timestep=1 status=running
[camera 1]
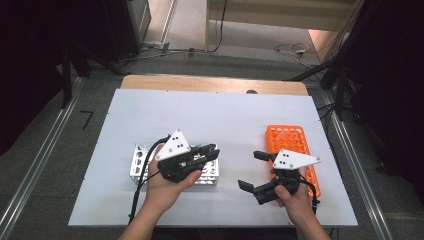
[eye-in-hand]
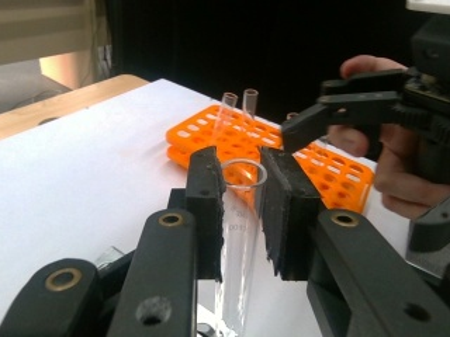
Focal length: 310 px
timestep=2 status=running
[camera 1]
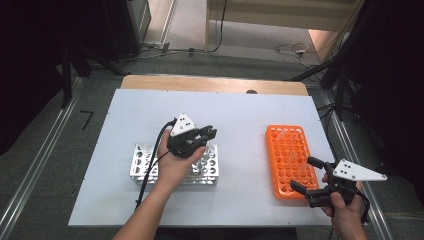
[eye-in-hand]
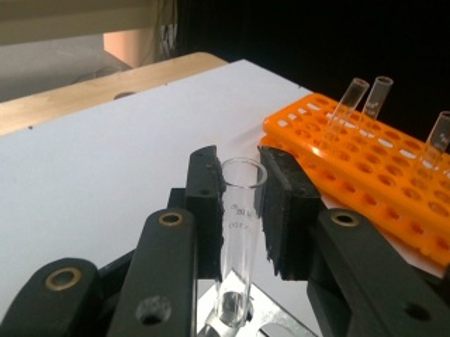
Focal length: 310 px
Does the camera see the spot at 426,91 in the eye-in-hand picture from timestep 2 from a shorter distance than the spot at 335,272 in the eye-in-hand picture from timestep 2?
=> no
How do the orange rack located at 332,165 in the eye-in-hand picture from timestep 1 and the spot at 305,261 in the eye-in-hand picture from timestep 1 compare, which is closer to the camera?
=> Pretty sure it's the spot at 305,261 in the eye-in-hand picture from timestep 1.
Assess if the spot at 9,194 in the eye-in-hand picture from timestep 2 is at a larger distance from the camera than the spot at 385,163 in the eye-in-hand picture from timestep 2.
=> no
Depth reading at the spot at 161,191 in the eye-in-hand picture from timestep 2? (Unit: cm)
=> The spot at 161,191 in the eye-in-hand picture from timestep 2 sits about 29.1 centimeters away.
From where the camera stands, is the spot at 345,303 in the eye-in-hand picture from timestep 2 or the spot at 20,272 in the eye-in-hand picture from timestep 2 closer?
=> The spot at 345,303 in the eye-in-hand picture from timestep 2, it seems.
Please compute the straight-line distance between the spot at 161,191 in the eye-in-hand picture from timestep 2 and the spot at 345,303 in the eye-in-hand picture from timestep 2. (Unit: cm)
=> About 23.6 centimeters.
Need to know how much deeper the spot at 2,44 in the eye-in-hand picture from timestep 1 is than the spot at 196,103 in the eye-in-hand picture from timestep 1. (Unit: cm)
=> 76.5 centimeters farther.
